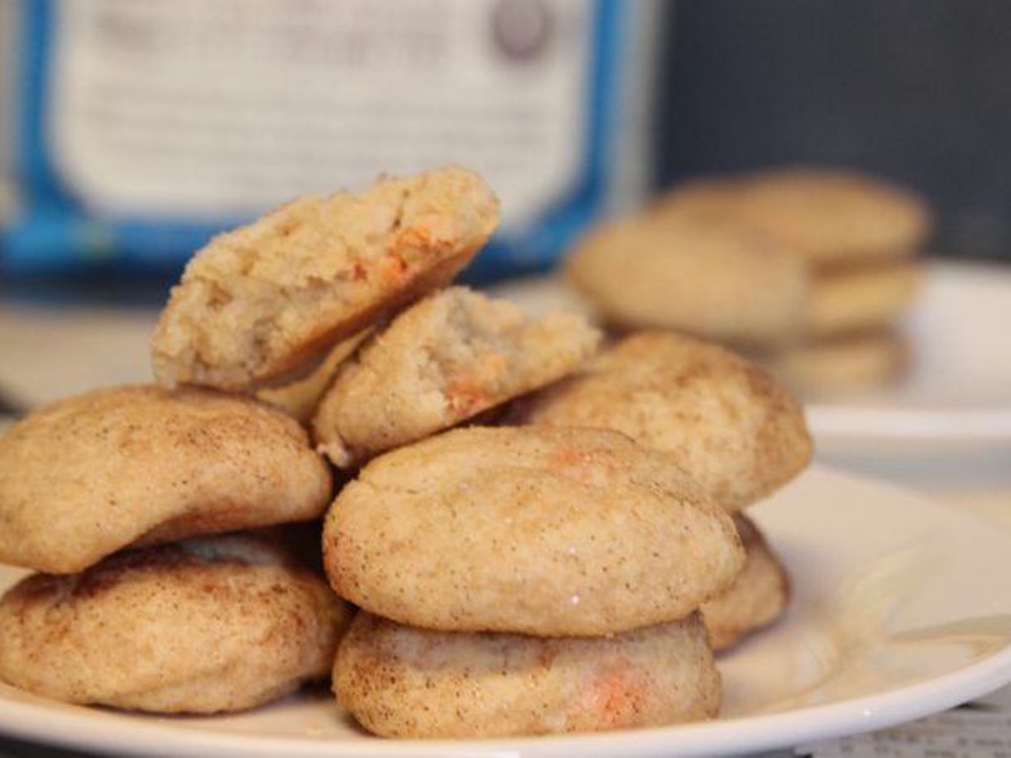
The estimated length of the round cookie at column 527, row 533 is 6 centimetres.
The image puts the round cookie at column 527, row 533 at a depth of 42 centimetres.
